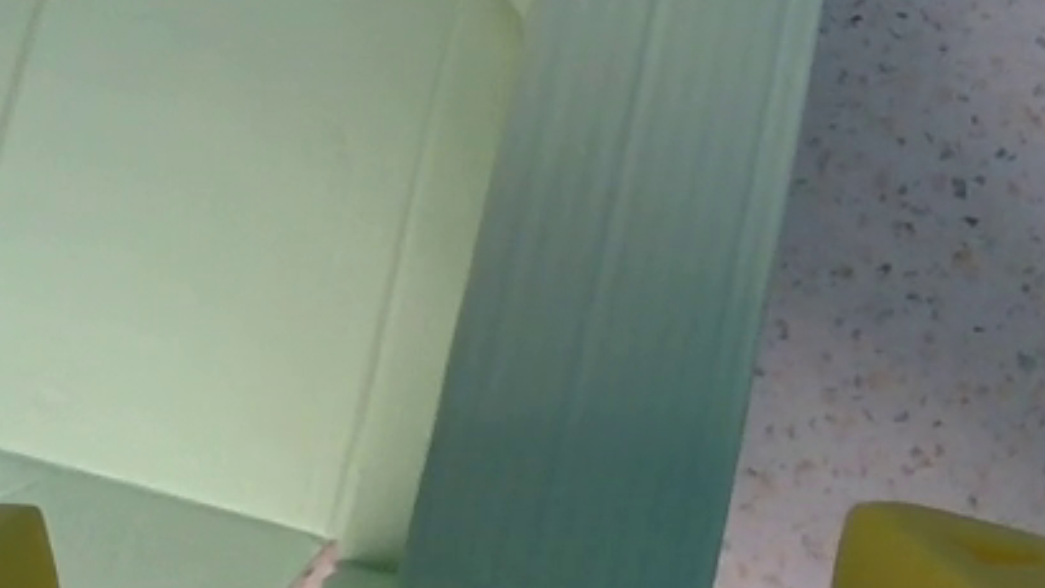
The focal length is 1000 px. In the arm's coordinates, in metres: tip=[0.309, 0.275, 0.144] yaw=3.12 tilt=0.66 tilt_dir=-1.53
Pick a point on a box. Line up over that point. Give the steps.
Box: at (195, 200)
Going straight down, the gripper lands at: (451, 521)
Offset right in the image ≈ -0.063 m
Offset up in the image ≈ 0.059 m
Image right, in the arm's axes = (cos(yaw), sin(yaw)) = (cos(3.12), sin(3.12)) = (-1.000, 0.022)
Image up, in the arm's axes = (-sin(yaw), cos(yaw)) = (-0.022, -1.000)
Move = offset right * image right + offset up * image up = -0.063 * (-1.000, 0.022) + 0.059 * (-0.022, -1.000) = (0.062, -0.060) m
New position = tip + move = (0.309, 0.275) + (0.062, -0.060) = (0.371, 0.215) m
Distance to move = sqrt(0.062^2 + (-0.060)^2) = 0.086 m
Lined up before moving (within 0.02 m)? 0.086 >= 0.02, so no
